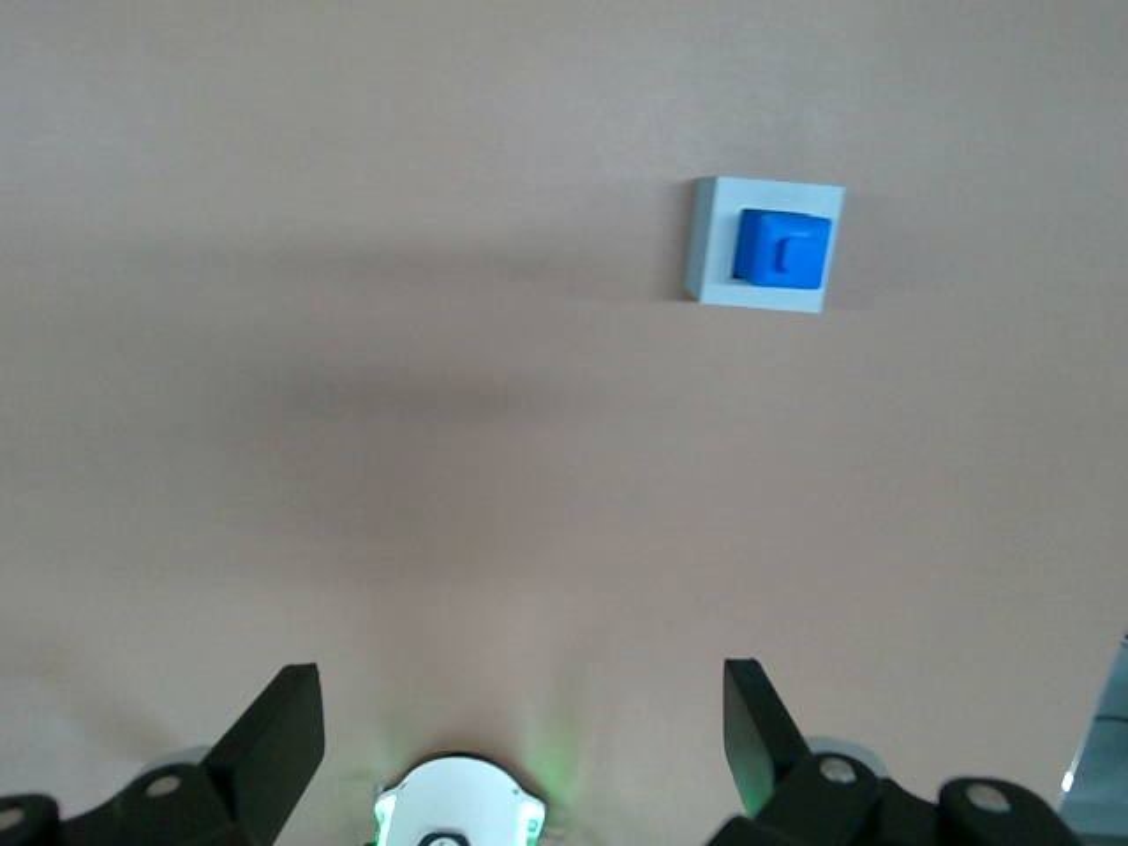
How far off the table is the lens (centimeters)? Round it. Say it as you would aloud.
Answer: Fifty-eight centimetres.
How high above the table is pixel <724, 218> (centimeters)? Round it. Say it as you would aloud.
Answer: Eight centimetres.
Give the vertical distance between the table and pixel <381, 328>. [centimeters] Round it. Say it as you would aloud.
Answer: Zero centimetres.
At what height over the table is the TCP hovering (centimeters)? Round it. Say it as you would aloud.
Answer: Forty-five centimetres.
